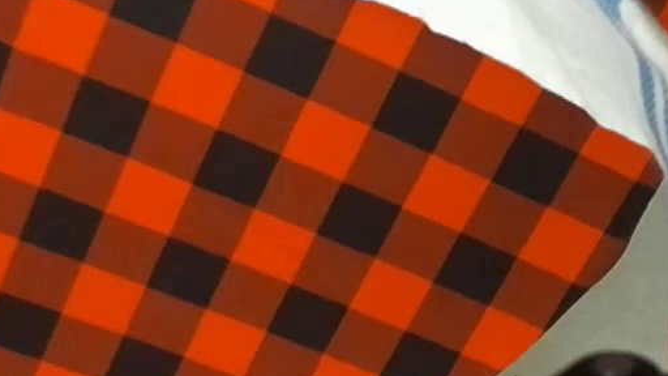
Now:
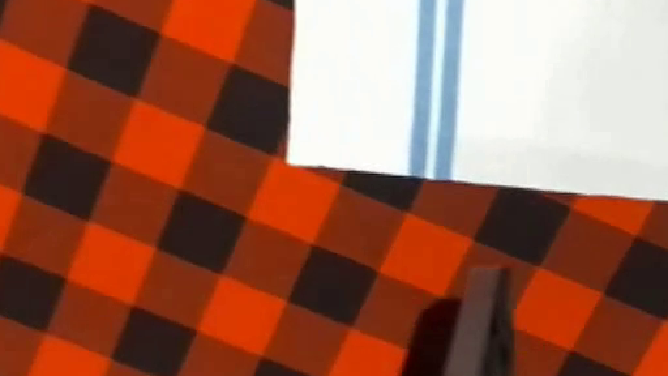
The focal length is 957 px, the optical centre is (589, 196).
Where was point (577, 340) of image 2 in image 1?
[222, 118]
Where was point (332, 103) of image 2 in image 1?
out of view
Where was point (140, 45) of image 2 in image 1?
out of view
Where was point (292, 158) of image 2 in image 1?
out of view
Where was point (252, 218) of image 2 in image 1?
out of view
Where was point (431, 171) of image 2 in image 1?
out of view
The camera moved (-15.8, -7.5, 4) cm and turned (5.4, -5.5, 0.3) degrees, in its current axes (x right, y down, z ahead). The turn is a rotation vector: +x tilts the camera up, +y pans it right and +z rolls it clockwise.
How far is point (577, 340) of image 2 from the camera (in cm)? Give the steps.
Same point in image 1: (222, 118)
Lens distortion: small
Corrected for the turn = (222, 118) rotated by (-5.4, 5.5, -0.3) degrees = (325, 211)
Disparity in x = 325 - 577 = -252 px
Pixels from centre = 325 - 589 = -264 px
Depth = (focal length * move right - pixels from centre * move ahead) / disparity = (957 * (-15.8) - (-264) * 4) / (-252) = (-15120.6 - (-1056)) / (-252) = -14064.6 / (-252) = 55.8 cm
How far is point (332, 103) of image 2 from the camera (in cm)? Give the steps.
Same point in image 1: out of view, so can't triangulate
Estimated depth ~ 52.0 cm
